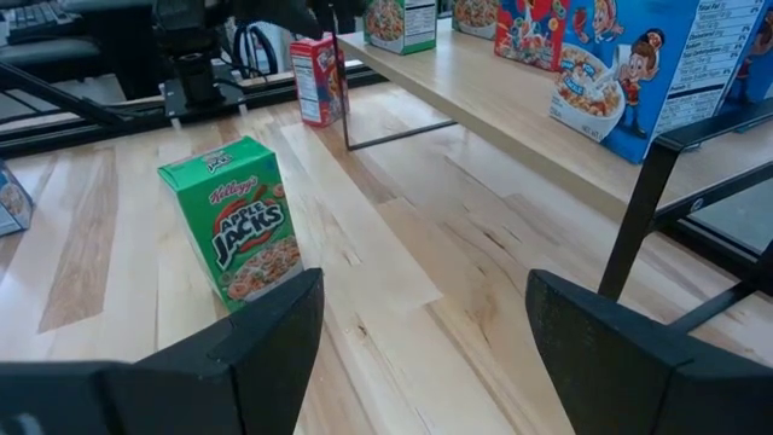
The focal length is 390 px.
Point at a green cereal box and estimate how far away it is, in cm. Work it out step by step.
Location: (224, 181)
Edges: (190, 242), (285, 199)
Apparent size = √((285 − 190)² + (242 − 199)²) = 104 px
True size ≈ 7.4 cm
Distance from the camera = focal length × true size ÷ apparent size = 390 × 7.4 ÷ 104 = 27.8 cm
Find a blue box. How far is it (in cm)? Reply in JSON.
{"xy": [654, 50], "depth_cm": 17.1}
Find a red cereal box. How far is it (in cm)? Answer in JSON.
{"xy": [533, 18], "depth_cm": 31.3}
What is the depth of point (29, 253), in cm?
39.6
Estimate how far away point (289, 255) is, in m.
0.336
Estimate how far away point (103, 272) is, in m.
0.368
